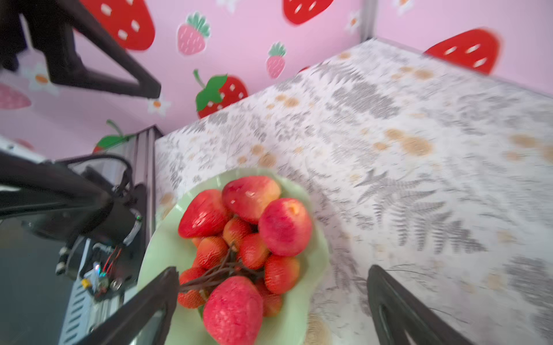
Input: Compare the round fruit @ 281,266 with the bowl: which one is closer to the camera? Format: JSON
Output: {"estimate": "round fruit"}
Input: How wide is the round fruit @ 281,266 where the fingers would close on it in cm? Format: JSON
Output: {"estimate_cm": 3.5}
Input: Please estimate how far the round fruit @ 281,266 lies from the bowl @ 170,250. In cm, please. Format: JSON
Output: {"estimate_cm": 16.0}
